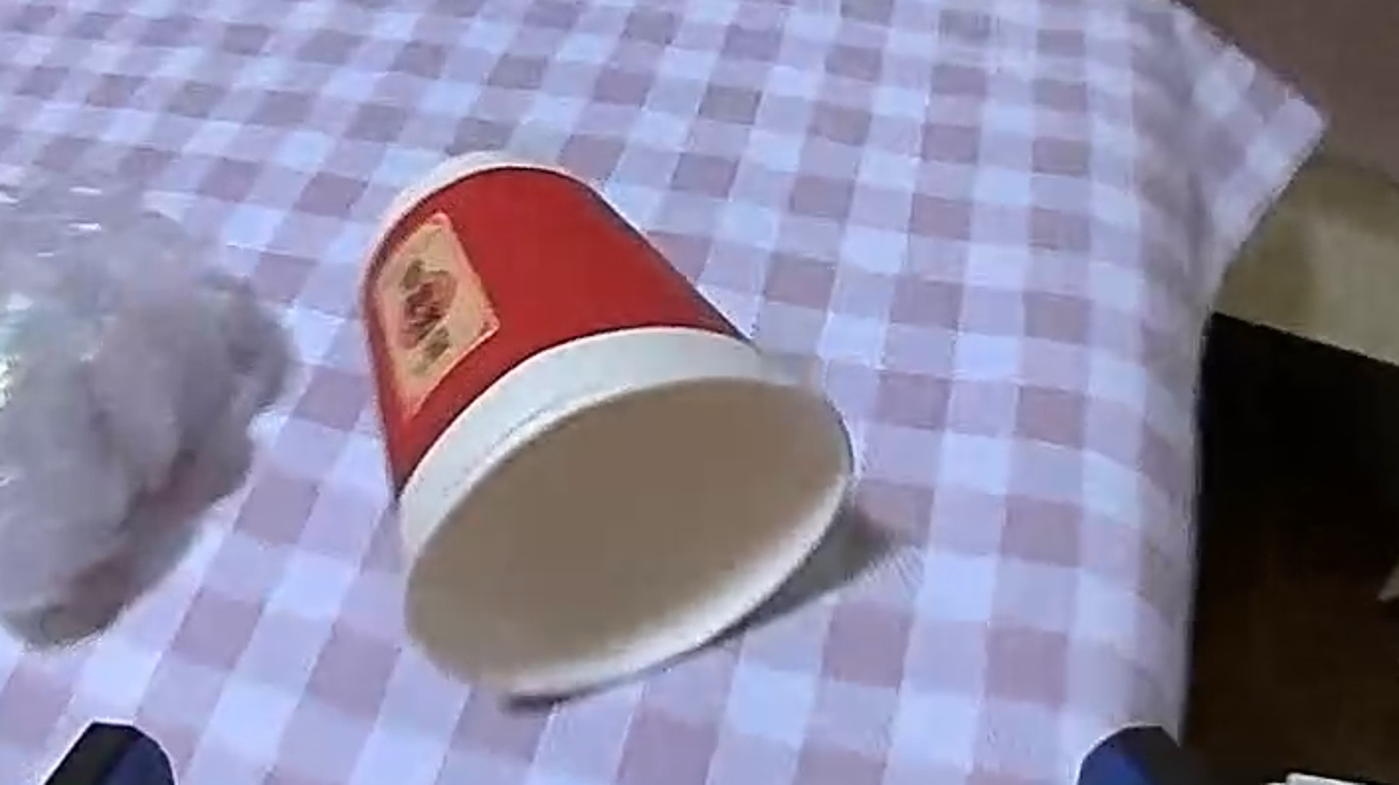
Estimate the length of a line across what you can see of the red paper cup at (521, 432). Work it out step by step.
Actual size ≈ 8.7 cm
Edges: (365, 292), (733, 622)
Apparent size = √((733 - 365)² + (622 - 292)²) = 494 px
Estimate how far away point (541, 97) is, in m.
0.314
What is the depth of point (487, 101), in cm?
31.3
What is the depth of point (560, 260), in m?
0.191
